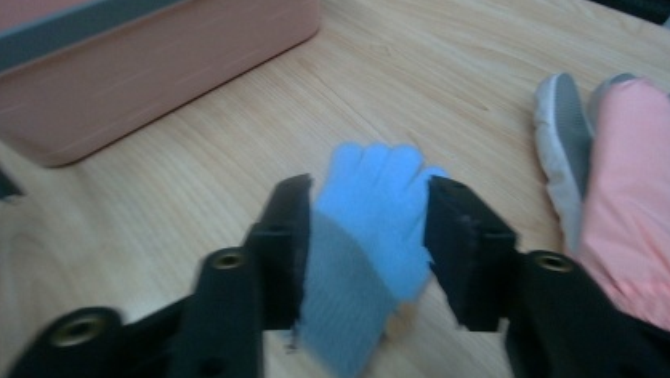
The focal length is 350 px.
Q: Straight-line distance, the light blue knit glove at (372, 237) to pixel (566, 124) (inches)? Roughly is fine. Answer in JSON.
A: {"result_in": 5}
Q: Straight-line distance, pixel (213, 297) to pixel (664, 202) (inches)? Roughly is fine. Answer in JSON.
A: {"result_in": 7}
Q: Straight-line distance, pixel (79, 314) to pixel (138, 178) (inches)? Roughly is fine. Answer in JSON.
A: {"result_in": 7}
